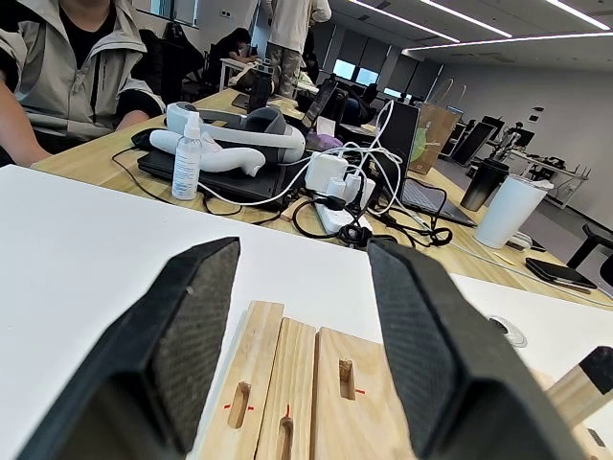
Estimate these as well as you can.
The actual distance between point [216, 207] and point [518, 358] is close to 47.6 centimeters.
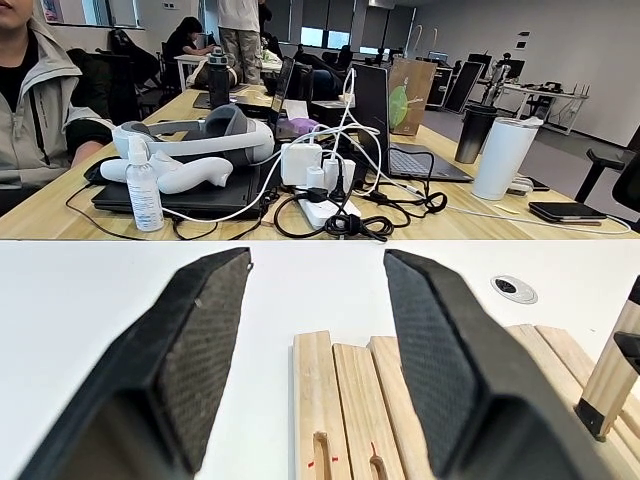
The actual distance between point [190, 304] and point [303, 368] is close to 21.1 centimeters.
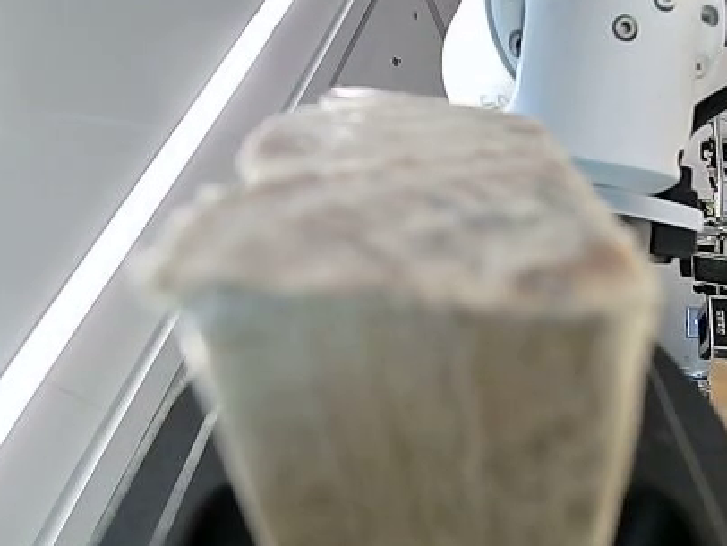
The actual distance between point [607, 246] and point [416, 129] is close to 3.0 centimeters.
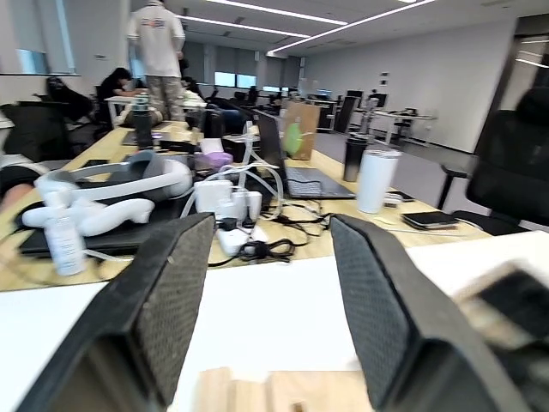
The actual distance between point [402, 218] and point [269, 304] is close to 52.9 centimeters.
